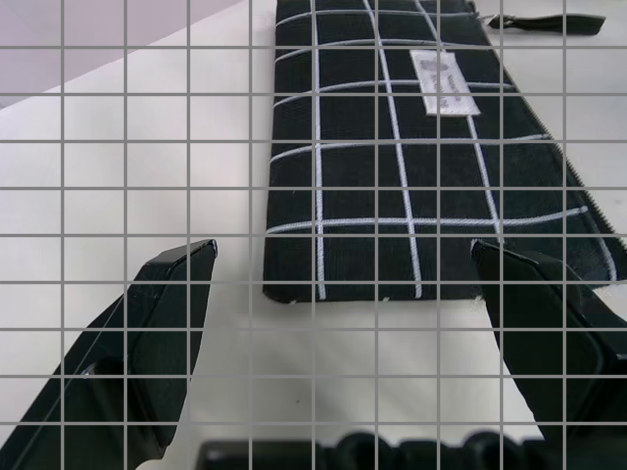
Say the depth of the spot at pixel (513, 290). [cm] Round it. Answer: 8 cm
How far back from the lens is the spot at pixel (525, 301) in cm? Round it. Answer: 8 cm
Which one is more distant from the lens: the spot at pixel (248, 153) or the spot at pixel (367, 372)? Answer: the spot at pixel (248, 153)
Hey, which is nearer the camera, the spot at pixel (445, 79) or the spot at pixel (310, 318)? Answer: the spot at pixel (310, 318)
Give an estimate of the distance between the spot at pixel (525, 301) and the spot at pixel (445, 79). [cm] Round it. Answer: 14 cm
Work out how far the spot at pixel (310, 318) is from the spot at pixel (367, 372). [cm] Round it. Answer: 3 cm
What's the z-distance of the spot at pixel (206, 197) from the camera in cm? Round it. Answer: 17 cm
